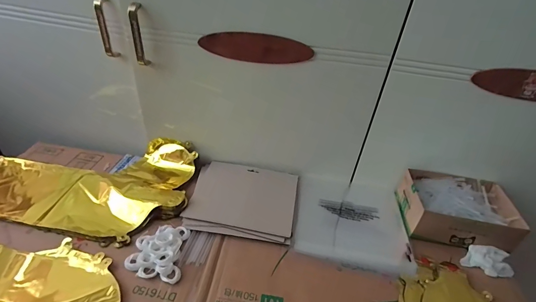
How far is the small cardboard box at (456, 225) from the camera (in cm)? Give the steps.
Edges: (397, 202), (528, 225)
Real size ≈ 25.6 cm
Size in pixels = √((528 − 397)² + (225 − 202)²) = 133 px
Focal length ≈ 300 px
Depth = focal length × real size / size in pixels = 300 × 25.6 / 133 = 57.7 cm
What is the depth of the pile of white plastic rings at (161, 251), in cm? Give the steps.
Edges: (180, 225), (168, 283)
Real size ≈ 9.4 cm
Size in pixels = √((180 − 168)² + (283 − 225)²) = 59 px
Depth = focal length × real size / size in pixels = 300 × 9.4 / 59 = 47.8 cm
